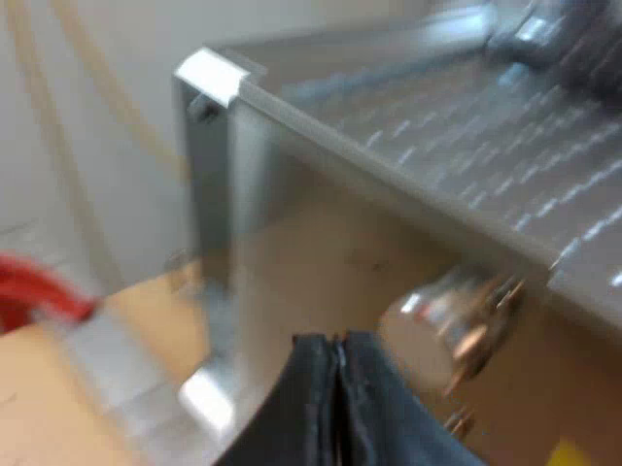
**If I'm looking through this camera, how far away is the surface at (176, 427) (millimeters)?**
It's 434 millimeters away.

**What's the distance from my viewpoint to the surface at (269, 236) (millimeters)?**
281 millimeters from the camera.

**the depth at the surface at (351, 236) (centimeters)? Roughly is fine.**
I'd say 24 centimeters.

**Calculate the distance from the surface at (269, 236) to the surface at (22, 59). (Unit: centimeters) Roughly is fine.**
Just about 70 centimeters.

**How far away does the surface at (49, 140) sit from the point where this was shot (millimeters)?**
Estimated at 884 millimeters.

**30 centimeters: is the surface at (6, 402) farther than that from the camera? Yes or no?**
Yes.

